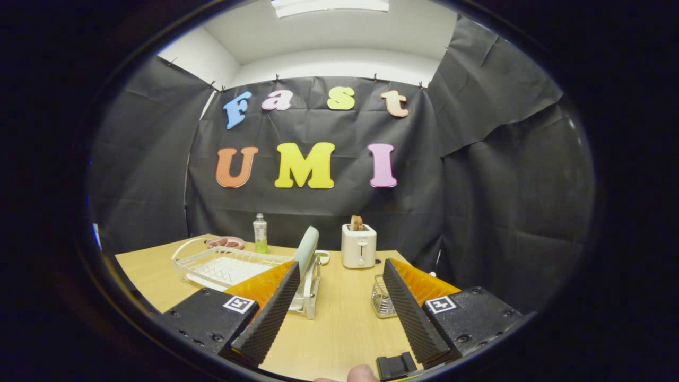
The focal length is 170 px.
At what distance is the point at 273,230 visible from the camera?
88.4 centimetres

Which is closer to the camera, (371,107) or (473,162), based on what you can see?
(473,162)

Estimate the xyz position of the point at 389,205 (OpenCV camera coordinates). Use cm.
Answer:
(25.3, 6.0, 93.5)

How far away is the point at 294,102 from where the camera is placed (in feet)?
3.025

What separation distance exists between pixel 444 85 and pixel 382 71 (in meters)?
0.532

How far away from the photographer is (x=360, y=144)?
94.0cm

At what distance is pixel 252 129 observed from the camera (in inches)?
35.36

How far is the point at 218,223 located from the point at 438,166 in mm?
1442

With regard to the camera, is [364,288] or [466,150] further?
[466,150]

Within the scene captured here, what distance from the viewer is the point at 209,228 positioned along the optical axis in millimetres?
838

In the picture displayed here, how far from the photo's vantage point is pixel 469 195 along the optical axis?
67.4cm

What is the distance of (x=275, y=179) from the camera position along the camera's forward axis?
90.1cm

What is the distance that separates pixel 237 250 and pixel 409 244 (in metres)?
0.889

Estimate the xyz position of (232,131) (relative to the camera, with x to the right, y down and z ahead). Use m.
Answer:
(-0.757, -0.497, 0.885)

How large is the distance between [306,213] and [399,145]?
0.691 metres

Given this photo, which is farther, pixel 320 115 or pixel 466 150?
pixel 320 115

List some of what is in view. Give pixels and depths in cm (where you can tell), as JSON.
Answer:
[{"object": "pink dish", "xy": [225, 242], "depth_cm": 67.0}, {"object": "clear bottle", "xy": [260, 234]}, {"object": "white toaster", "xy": [358, 246], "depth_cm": 57.2}, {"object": "small wire basket", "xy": [382, 302]}, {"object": "pale green plate", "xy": [306, 249]}, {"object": "wooden table", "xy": [345, 318], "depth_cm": 26.6}]

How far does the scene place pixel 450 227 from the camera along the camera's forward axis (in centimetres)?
83.2
